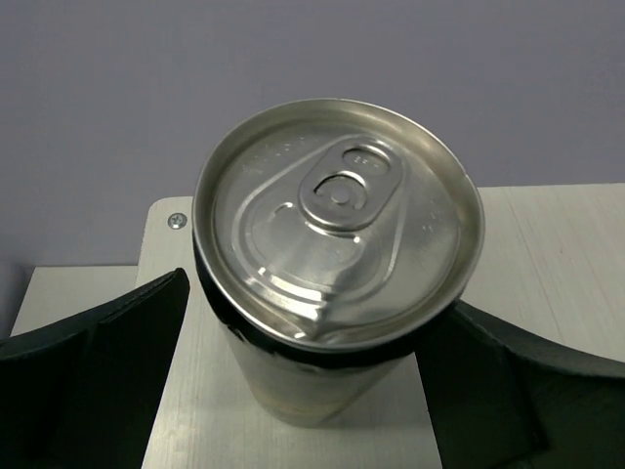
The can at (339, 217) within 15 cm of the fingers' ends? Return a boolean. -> True
